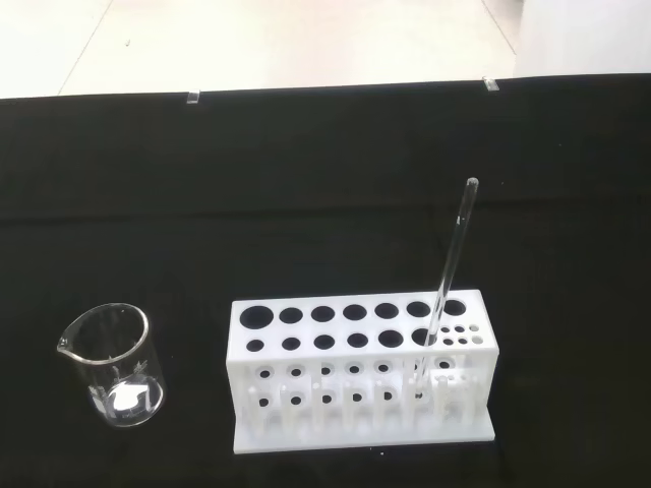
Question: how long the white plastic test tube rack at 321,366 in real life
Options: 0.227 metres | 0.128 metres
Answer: 0.227 metres

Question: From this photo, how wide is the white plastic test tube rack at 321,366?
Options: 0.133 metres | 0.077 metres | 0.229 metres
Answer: 0.133 metres

